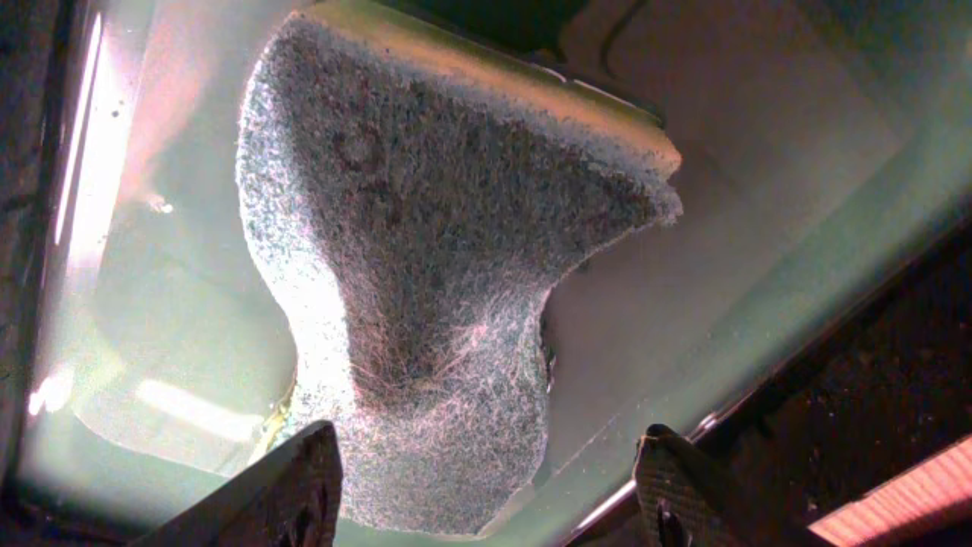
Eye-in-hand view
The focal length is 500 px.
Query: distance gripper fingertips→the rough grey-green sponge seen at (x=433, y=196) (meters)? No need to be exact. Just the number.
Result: 0.05
